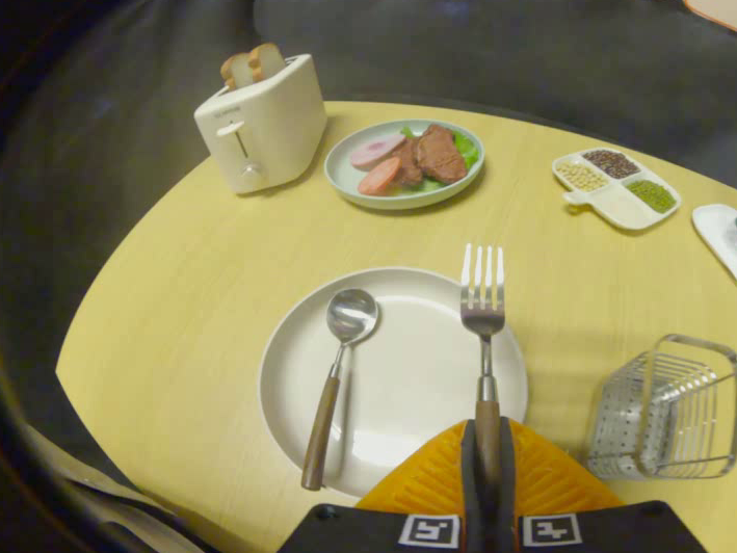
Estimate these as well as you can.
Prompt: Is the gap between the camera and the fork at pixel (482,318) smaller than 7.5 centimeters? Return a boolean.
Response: false

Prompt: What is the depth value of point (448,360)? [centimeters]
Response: 26.3 centimeters

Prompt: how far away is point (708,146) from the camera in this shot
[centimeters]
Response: 31.8 centimeters

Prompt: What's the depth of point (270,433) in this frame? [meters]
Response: 0.232 meters

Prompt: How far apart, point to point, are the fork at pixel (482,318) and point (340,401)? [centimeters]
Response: 16.5 centimeters

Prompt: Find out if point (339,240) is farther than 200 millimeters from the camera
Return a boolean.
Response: true

